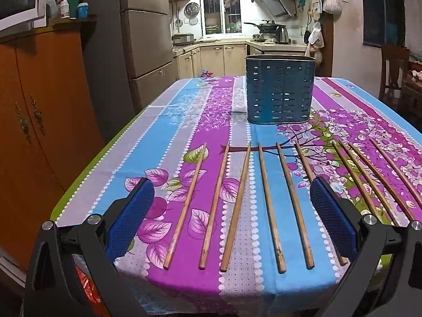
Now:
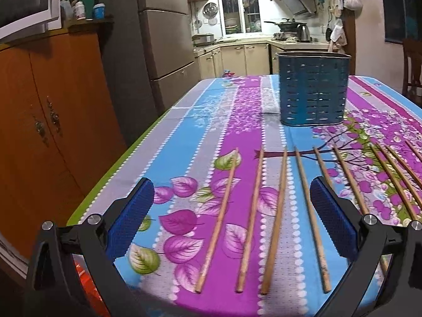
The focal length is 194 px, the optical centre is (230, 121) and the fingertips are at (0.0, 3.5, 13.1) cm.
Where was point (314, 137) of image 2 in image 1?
[278, 134]
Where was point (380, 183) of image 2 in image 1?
[339, 177]
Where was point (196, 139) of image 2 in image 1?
[169, 136]
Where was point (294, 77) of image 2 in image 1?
[261, 78]
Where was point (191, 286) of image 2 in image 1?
[161, 263]
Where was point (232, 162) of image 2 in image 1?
[200, 156]
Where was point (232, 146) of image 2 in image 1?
[201, 141]
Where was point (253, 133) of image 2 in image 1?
[222, 130]
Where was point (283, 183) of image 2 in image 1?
[244, 174]
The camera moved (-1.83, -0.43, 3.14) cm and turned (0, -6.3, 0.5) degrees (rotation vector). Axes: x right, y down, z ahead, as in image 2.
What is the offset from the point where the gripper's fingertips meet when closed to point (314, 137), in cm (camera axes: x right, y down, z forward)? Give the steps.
Same point in image 1: (278, 134)
Lens distortion: too large to triangulate
Depth: about 33.6 cm
Right of the camera: about 15.6 cm
Down from the camera: about 2.9 cm
From the fingertips = (right, down, depth) - fingertips = (15.6, 2.9, 33.6) - (0.0, 3.5, 13.1) = (15.6, -0.6, 20.5) cm
Between the fingers? no
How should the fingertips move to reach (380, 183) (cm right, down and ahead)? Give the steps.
Same point in image 1: (339, 177)
Lens distortion: too large to triangulate
Depth: about 20.4 cm
Right of the camera: about 21.2 cm
Down from the camera: about 8.8 cm
From the fingertips = (right, down, depth) - fingertips = (21.2, 8.8, 20.4) - (0.0, 3.5, 13.1) = (21.2, 5.3, 7.3) cm
Between the fingers? no
